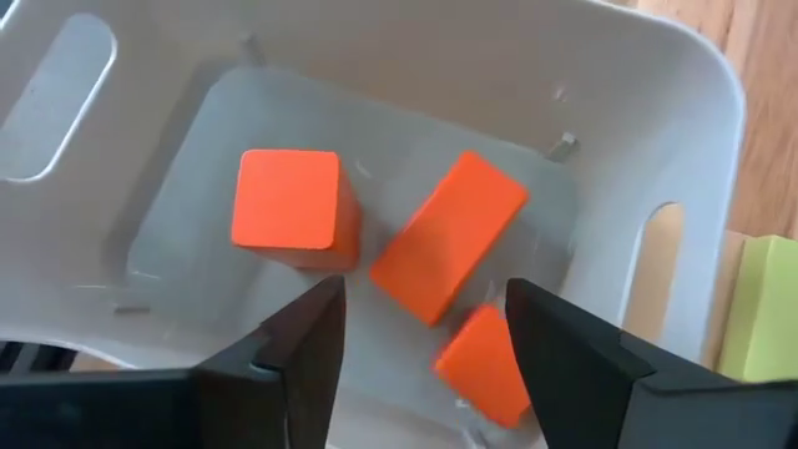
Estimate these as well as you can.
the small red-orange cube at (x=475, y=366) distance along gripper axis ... 1.2 centimeters
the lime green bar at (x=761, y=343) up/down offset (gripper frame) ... 3.9 centimeters down
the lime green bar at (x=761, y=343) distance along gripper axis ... 3.4 centimeters
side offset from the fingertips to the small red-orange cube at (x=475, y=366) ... 1.4 centimeters to the right
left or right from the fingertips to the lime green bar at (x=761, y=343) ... right
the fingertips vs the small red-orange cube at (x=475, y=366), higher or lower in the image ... higher
